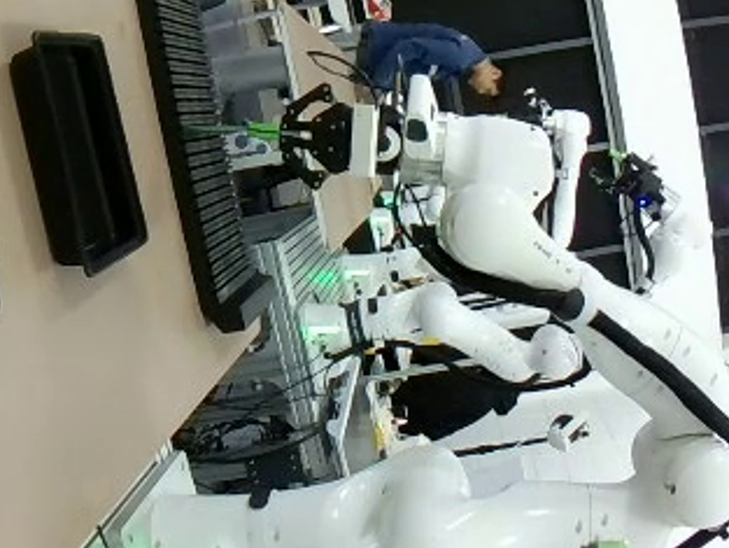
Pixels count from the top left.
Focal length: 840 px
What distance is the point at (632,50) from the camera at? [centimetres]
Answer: 474.3 centimetres.
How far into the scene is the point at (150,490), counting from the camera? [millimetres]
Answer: 1009 millimetres.
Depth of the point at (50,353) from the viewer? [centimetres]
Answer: 58.6 centimetres.
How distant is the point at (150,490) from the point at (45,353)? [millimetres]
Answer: 480 millimetres.
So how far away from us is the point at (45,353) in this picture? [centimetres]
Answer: 58.1 centimetres.
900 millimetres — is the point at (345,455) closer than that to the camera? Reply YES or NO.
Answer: NO.
